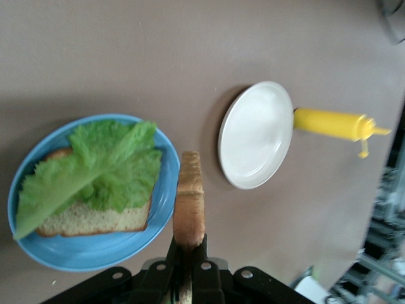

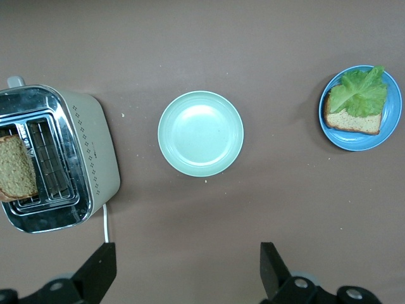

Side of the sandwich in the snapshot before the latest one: left.
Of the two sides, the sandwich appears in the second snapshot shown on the right.
